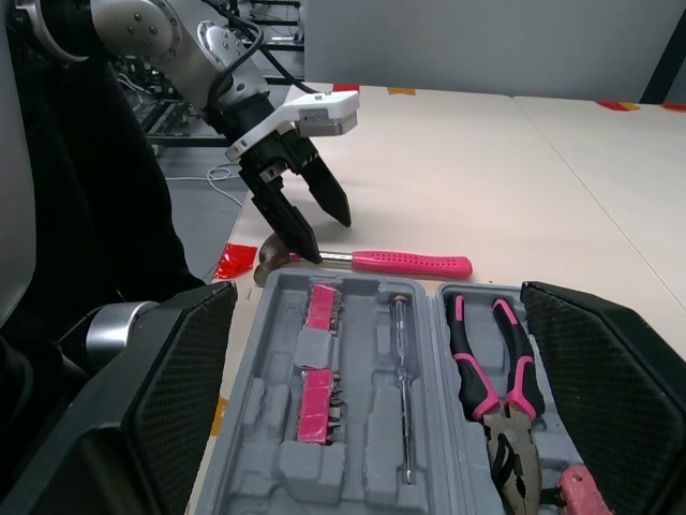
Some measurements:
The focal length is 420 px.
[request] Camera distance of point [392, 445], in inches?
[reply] I'd say 8.9 inches.
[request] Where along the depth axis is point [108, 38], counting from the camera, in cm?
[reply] 30.6 centimeters or so.
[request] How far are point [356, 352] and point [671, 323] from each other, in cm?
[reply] About 25.5 centimeters apart.
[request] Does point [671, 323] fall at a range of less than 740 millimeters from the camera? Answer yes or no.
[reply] yes
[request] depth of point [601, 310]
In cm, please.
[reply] Roughly 7.5 centimeters from the viewpoint.
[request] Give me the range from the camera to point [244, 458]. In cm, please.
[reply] Approximately 22.2 centimeters.
